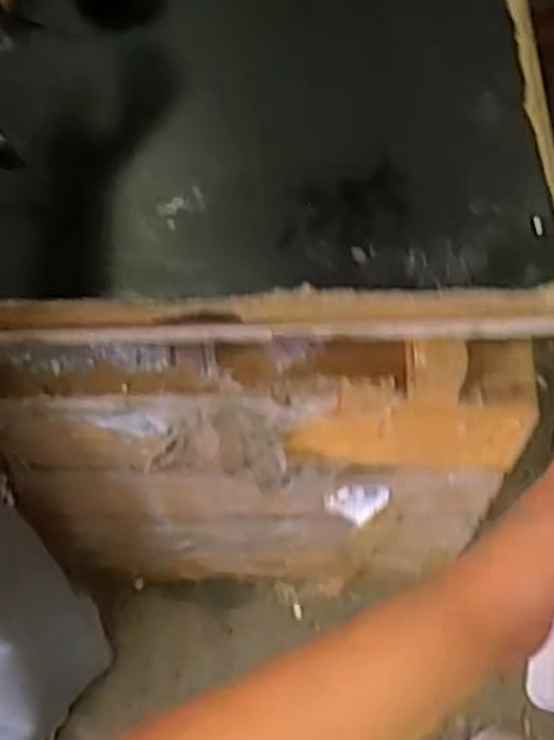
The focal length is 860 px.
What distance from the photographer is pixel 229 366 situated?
79.4cm

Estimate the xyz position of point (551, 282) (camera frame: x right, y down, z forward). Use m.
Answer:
(0.222, -0.070, 0.680)

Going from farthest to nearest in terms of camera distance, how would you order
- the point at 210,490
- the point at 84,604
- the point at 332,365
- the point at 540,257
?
1. the point at 84,604
2. the point at 210,490
3. the point at 332,365
4. the point at 540,257

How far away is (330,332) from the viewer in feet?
2.372

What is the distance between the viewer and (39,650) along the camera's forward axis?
4.170ft

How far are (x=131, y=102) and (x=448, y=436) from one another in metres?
0.456

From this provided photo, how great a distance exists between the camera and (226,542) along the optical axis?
45.63 inches

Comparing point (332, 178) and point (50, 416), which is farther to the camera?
point (50, 416)

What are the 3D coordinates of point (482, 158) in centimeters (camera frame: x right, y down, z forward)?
(18.1, -18.5, 74.5)

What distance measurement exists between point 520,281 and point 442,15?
12.16 inches

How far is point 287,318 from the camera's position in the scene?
2.271ft

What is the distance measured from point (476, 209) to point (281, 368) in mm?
228

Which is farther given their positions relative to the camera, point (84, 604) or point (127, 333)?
point (84, 604)

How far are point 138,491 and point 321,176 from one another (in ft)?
1.725

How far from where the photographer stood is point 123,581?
135.7cm

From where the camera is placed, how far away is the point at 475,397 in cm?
77.4

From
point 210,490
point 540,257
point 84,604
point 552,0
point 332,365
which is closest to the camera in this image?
point 540,257

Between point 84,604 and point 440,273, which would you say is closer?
point 440,273

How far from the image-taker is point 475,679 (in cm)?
33.4

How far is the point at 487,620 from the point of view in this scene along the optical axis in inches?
12.78

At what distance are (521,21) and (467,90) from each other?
0.357ft

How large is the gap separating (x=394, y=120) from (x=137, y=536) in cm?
80.7

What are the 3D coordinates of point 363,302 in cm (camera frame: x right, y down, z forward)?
(7.0, -5.4, 68.8)
